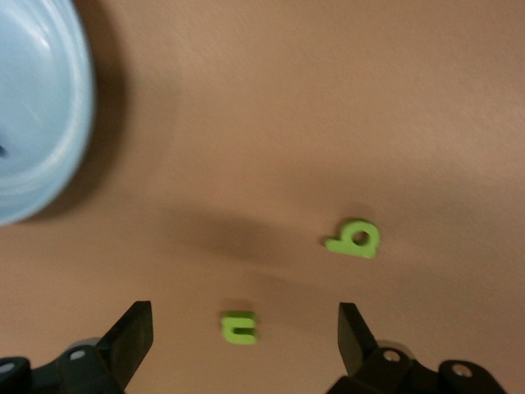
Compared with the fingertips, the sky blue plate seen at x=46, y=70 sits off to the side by one hundred twenty-nine millimetres left.
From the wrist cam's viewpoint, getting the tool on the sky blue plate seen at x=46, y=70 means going up.
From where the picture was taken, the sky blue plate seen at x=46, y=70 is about two hundred one millimetres away.
